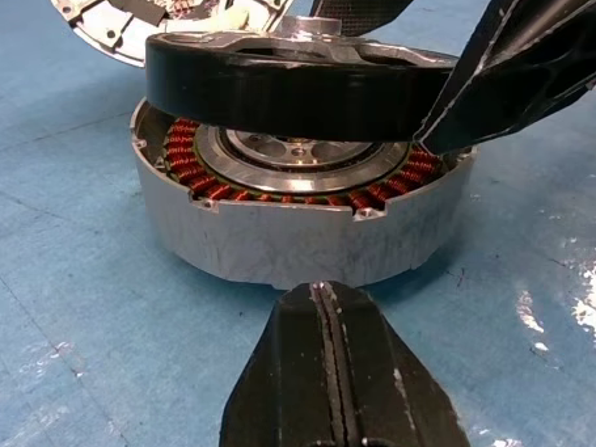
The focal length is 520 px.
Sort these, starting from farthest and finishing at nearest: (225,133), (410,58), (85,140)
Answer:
(85,140) → (225,133) → (410,58)

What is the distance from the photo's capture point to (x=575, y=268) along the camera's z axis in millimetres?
144

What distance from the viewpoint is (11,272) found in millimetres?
143

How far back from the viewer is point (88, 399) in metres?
0.114

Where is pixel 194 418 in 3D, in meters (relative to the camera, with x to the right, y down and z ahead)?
(-0.023, 0.043, 0.110)

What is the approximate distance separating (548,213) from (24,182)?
17.4 centimetres

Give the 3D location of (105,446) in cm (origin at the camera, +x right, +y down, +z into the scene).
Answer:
(-4.0, 4.7, 10.5)

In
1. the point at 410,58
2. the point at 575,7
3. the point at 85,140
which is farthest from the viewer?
the point at 85,140

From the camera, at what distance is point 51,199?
0.552 ft

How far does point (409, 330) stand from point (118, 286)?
0.256ft

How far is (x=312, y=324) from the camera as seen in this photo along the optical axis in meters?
0.082

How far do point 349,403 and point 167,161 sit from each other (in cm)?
8.8

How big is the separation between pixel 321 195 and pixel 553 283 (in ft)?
0.223

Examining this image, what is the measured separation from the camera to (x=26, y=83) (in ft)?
0.770

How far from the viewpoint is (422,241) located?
0.127 metres

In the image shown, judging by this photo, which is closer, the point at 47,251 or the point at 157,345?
the point at 157,345

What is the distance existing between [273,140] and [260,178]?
0.052 feet

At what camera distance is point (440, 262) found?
146mm

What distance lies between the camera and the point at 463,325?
12.9 cm

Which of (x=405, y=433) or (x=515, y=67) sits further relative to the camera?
(x=515, y=67)

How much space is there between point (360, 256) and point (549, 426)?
5.3 centimetres

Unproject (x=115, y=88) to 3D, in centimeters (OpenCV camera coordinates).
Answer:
(-8.3, -6.1, 23.0)

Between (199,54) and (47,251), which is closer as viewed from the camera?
(199,54)
